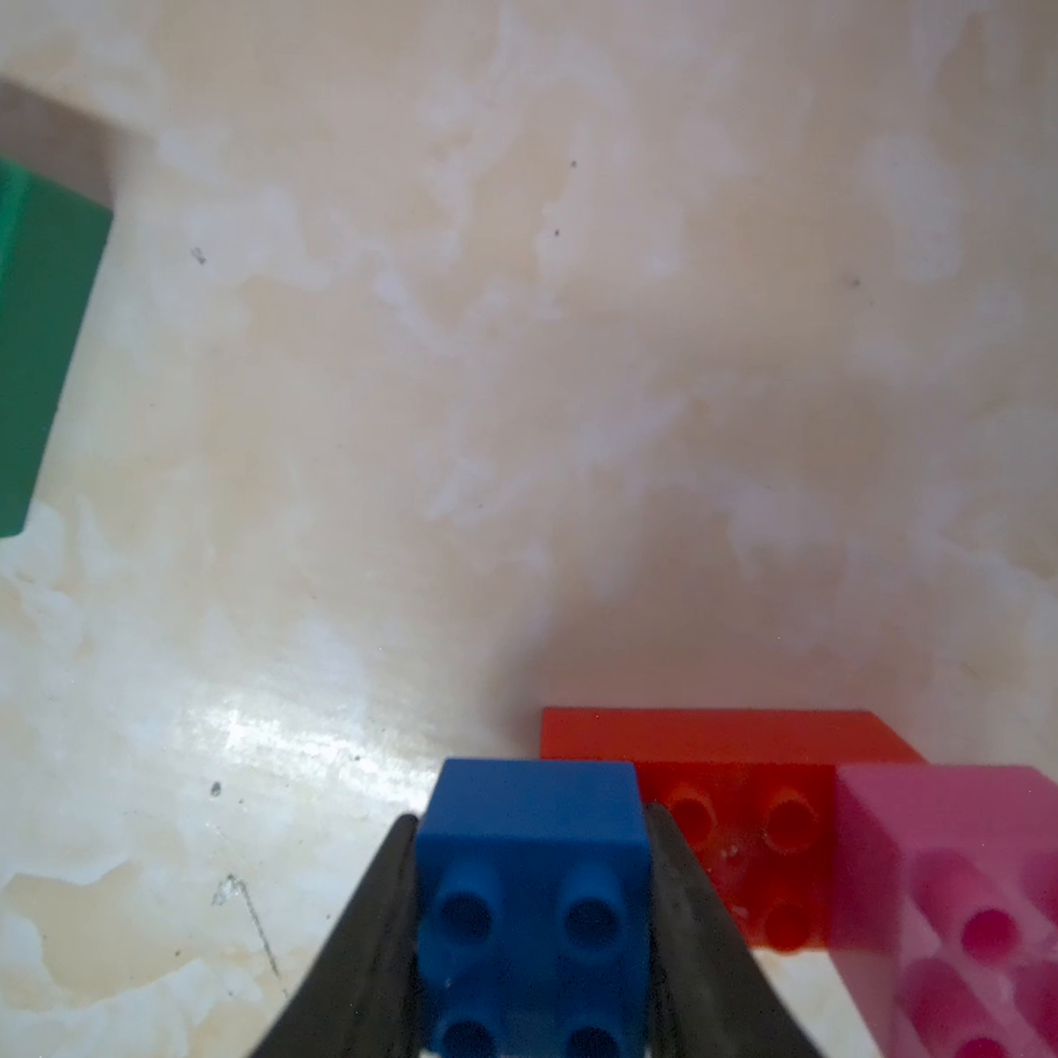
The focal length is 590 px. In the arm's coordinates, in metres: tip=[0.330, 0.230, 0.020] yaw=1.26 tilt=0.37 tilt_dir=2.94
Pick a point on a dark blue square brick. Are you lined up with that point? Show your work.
Dark blue square brick: at (534, 906)
Where the gripper would land: (540, 851)
Gap right in the picture ~ 0.000 m
Gap up in the picture ~ 0.006 m, ignoring height (the point only appears below the landing spot because of the viewpoint)
Picture right, in the arm's axes = (cos(yaw), sin(yaw)) = (cos(1.26), sin(1.26)) = (0.306, 0.952)
Picture up, in the arm's axes = (-sin(yaw), cos(yaw)) = (-0.952, 0.306)
Move = gap right * picture right + gap up * picture up = 0.000 * (0.306, 0.952) + 0.006 * (-0.952, 0.306) = (-0.006, 0.002) m
Target = tip + move = (0.330, 0.230) + (-0.006, 0.002) = (0.324, 0.232) m
Length of the move = sqrt((-0.006)**2 + 0.002**2) = 0.006 m
Lined up (within 0.02 m)? 0.006 < 0.02, so yes
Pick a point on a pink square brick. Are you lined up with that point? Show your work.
Pink square brick: at (993, 918)
Where the gripper would land: (540, 851)
Gap right in the picture ~ 0.057 m
Gap up in the picture ~ 0.007 m, ignoring height (the point only appears below the landing spot because of the viewpoint)
Picture right, in the arm's axes = (cos(yaw), sin(yaw)) = (cos(1.26), sin(1.26)) = (0.306, 0.952)
Picture up, in the arm's axes = (-sin(yaw), cos(yaw)) = (-0.952, 0.306)
Move = gap right * picture right + gap up * picture up = 0.057 * (0.306, 0.952) + 0.007 * (-0.952, 0.306) = (0.011, 0.056) m
Target = tip + move = (0.330, 0.230) + (0.011, 0.056) = (0.341, 0.286) m
Length of the move = sqrt(0.011**2 + 0.056**2) = 0.057 m
Lined up (within 0.02 m)? 0.057 >= 0.02, so no
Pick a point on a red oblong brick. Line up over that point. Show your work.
Red oblong brick: at (725, 742)
Where the gripper would land: (540, 851)
Gap right in the picture ~ 0.030 m
Gap up in the picture ~ 0.015 m
Picture right, in the arm's axes = (cos(yaw), sin(yaw)) = (cos(1.26), sin(1.26)) = (0.306, 0.952)
Picture up, in the arm's axes = (-sin(yaw), cos(yaw)) = (-0.952, 0.306)
Move = gap right * picture right + gap up * picture up = 0.030 * (0.306, 0.952) + 0.015 * (-0.952, 0.306) = (-0.005, 0.033) m
Target = tip + move = (0.330, 0.230) + (-0.005, 0.033) = (0.325, 0.263) m
Length of the move = sqrt((-0.005)**2 + 0.033**2) = 0.033 m
Lined up before the move (within 0.02 m)? 0.033 >= 0.02, so no
